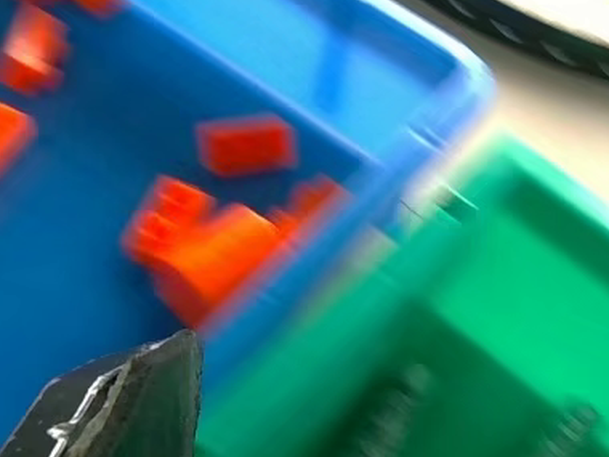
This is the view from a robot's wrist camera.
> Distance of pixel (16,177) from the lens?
23.5 cm
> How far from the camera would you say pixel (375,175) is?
18.2 cm
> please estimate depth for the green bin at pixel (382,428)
19.4 cm
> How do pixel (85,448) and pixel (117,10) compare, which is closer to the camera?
pixel (85,448)
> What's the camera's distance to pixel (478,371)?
20.3 cm
